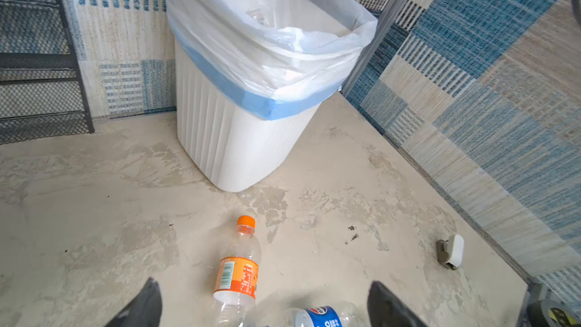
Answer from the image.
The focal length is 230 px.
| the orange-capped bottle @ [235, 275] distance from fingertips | 23.6 centimetres |
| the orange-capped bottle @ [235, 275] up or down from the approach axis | down |
